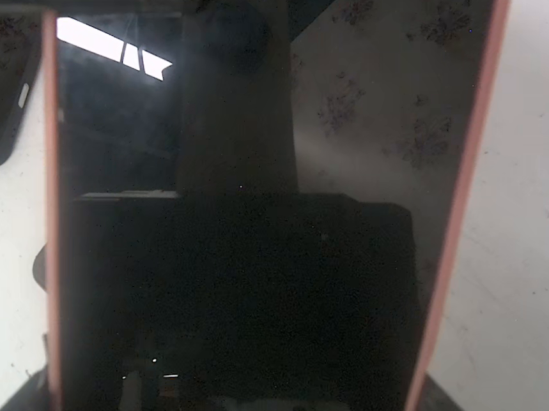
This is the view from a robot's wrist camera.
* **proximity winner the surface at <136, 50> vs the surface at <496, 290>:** The surface at <136, 50>
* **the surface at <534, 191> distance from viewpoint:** 247 mm
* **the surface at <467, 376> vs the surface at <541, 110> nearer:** The surface at <467, 376>
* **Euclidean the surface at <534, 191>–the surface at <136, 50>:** 238 mm
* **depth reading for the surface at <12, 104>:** 282 mm
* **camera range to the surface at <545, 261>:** 236 mm
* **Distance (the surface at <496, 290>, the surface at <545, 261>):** 28 mm
